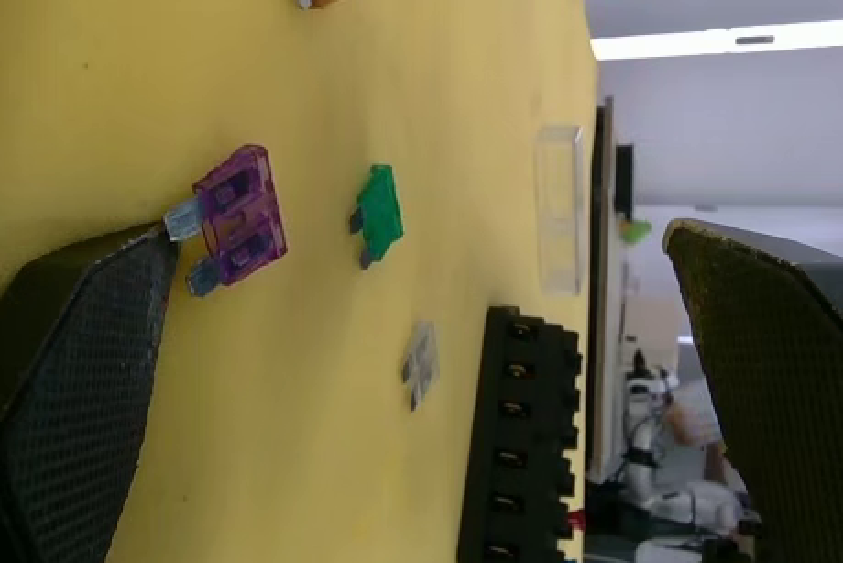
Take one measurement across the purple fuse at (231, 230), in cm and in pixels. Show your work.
True size ≈ 1.5 cm
Endpoints: (209, 172), (248, 273)
Size in the image = √((248 − 209)² + (273 − 172)²) = 108 px
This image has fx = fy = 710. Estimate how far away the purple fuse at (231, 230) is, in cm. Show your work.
Depth = focal length × true size / size in the image = 710 × 1.5 / 108 = 9.9 cm
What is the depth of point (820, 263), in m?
0.071
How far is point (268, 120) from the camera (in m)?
0.119
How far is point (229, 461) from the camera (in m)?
0.107
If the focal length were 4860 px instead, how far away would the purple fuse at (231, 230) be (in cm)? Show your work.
Depth = focal length × true size / size in the image = 4860 × 1.5 / 108 = 67.5 cm
